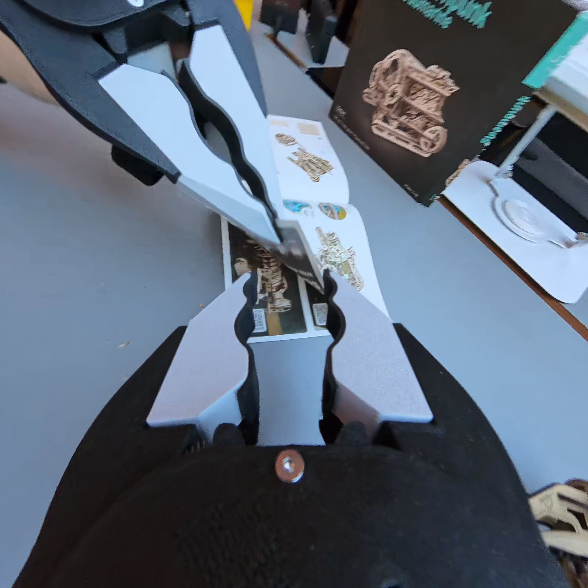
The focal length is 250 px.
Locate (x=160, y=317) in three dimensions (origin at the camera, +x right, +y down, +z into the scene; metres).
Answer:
(-0.096, 0.017, 0.177)

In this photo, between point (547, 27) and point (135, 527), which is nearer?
point (135, 527)

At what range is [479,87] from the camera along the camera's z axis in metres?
0.220

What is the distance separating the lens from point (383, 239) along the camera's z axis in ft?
0.884

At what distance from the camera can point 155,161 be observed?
0.351ft

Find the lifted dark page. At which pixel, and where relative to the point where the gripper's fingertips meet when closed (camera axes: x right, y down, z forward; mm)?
(297, 254), offset (4, -11, 0)

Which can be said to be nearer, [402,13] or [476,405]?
[476,405]

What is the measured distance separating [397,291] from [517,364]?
12.9cm

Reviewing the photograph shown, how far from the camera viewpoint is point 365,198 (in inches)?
11.58

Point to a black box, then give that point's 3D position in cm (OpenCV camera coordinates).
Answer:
(407,111), at (12.6, -20.3, 27.5)

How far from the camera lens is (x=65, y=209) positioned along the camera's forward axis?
19.8 centimetres

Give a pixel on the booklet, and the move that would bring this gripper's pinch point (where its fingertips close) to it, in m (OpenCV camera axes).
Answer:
[337, 254], offset (0.043, -0.024, 0.081)

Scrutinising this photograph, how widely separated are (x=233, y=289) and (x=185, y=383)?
0.169 ft

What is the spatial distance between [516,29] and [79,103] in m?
0.300

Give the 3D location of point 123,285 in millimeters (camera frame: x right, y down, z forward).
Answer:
(-125, -6, 181)

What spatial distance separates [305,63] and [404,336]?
538mm

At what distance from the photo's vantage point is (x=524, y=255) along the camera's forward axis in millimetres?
309

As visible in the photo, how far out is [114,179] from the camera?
222mm

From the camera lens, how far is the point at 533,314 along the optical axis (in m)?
0.269

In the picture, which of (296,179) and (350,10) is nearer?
(296,179)
